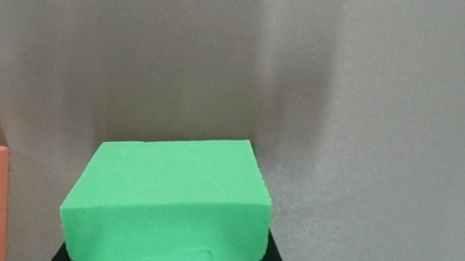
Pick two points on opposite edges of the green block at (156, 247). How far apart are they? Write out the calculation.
Real size ≈ 5.7 cm
Endpoints: (68, 247), (265, 247)
Size in the image = 265 - 68 = 197 px
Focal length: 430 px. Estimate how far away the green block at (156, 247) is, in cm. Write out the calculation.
Depth = focal length × real size / size in the image = 430 × 5.7 / 197 = 12.4 cm
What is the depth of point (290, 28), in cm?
17.2
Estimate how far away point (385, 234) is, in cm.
18.3
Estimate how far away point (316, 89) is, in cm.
17.5
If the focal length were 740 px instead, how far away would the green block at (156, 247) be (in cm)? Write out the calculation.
Depth = focal length × real size / size in the image = 740 × 5.7 / 197 = 21.4 cm
